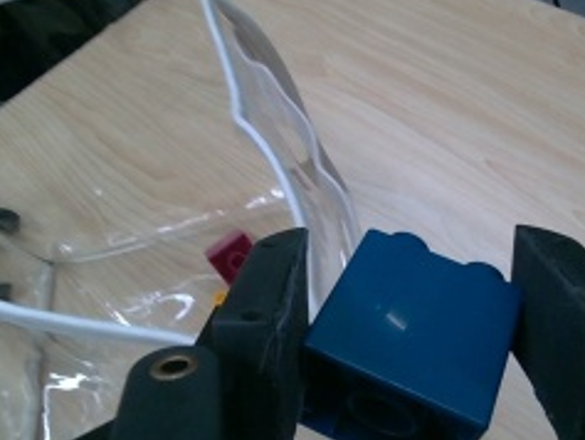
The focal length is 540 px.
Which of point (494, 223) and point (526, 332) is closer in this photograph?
point (526, 332)

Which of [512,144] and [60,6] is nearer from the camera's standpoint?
[512,144]

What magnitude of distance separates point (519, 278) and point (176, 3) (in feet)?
1.901

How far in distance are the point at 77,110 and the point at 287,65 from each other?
0.206m

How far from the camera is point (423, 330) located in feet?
0.290

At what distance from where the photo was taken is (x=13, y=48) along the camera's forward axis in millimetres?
1386

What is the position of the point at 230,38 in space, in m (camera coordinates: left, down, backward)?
(0.026, -0.079, -0.241)

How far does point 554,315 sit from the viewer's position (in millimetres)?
80

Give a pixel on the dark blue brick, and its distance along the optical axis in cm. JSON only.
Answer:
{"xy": [410, 347], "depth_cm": 8.6}

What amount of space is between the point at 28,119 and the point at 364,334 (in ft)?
1.791

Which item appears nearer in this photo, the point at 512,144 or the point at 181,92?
the point at 512,144

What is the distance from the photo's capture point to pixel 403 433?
9.0 cm

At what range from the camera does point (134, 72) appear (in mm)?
553

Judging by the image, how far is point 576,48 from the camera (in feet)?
1.433

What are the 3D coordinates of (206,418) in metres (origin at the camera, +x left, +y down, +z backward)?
(0.009, 0.022, -0.060)

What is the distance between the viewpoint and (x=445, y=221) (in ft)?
1.254

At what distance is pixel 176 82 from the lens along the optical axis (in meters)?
0.532

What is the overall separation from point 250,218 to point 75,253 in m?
0.144
